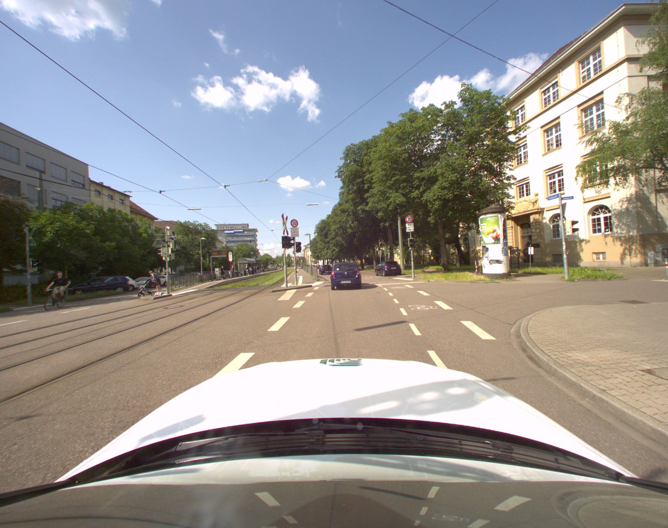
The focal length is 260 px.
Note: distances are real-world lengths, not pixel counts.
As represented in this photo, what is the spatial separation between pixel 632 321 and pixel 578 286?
709 centimetres

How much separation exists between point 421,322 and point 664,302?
25.0 ft

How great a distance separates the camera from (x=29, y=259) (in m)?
18.9

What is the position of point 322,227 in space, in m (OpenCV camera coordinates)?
(-1.92, -6.22, 44.32)

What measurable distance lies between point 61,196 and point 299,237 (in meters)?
45.4

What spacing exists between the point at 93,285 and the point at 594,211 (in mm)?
47264

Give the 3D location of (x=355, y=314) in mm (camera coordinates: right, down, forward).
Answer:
(624, 1464, 7651)

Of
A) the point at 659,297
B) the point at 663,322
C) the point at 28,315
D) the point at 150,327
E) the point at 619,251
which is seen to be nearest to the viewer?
the point at 663,322

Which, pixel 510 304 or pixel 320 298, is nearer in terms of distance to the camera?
pixel 510 304

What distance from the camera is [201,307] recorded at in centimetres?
1015

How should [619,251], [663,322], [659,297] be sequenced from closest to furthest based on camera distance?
[663,322] < [659,297] < [619,251]

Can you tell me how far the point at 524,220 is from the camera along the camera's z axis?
89.1 ft

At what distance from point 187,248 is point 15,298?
1506 inches

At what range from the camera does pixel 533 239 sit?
26037 mm

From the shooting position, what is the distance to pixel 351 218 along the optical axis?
28987 millimetres

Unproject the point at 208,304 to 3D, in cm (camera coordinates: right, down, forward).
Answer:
(-538, 171, 1116)

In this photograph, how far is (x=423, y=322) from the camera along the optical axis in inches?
254

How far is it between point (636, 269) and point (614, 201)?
5508 mm

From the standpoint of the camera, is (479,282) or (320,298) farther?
(479,282)

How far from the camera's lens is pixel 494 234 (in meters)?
15.1

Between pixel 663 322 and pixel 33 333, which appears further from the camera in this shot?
pixel 33 333

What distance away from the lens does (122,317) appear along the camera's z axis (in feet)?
29.9

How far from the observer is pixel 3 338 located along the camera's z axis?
6866 mm
